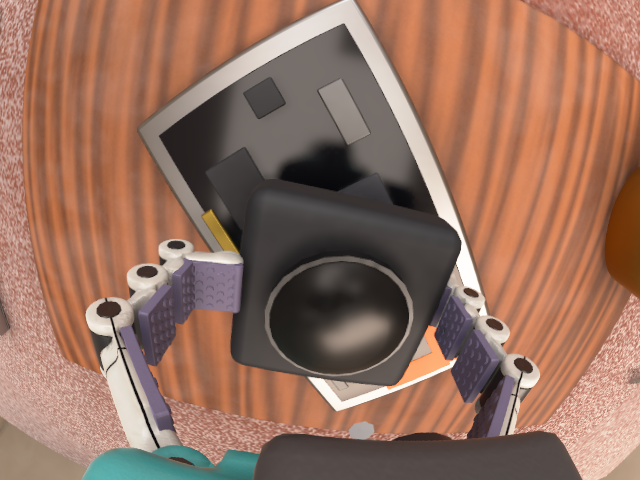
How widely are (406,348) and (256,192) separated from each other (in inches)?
3.76

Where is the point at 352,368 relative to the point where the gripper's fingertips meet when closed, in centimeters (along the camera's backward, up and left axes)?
(2.3, -3.8, -0.9)

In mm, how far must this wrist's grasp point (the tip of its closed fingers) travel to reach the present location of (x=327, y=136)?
68

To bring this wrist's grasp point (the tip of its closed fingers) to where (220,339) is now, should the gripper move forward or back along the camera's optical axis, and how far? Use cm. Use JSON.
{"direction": "forward", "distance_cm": 6.5}

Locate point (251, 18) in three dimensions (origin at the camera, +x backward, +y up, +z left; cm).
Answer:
(-13.8, 11.7, 3.6)

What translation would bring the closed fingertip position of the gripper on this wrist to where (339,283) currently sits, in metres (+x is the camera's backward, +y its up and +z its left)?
(0.038, 0.001, -0.002)

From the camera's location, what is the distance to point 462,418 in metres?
0.25

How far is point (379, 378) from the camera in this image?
0.14m

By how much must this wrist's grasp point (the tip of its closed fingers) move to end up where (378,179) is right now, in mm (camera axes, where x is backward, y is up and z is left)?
(-11, 47, -26)

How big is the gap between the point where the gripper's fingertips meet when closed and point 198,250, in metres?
0.09

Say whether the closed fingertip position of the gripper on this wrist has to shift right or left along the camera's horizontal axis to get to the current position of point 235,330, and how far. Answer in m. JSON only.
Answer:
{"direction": "left", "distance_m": 0.042}

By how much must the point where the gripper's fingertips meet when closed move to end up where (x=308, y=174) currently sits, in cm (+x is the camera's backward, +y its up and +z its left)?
(-1.2, 5.0, 1.0)

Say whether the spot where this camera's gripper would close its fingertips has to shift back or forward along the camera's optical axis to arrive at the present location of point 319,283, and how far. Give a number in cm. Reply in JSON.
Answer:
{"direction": "back", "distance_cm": 3.7}

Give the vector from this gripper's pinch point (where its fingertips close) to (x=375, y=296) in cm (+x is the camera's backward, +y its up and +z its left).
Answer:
(3.6, -0.4, -1.6)

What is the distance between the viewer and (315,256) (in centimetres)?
11.6

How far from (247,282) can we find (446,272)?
81 mm

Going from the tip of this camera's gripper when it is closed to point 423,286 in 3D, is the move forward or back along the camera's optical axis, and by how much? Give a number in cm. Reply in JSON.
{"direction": "back", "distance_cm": 2.3}

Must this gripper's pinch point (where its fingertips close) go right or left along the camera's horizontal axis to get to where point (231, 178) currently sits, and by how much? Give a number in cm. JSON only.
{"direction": "left", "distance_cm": 5.0}

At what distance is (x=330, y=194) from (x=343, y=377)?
8.7 cm

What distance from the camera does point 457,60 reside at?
14.4 centimetres
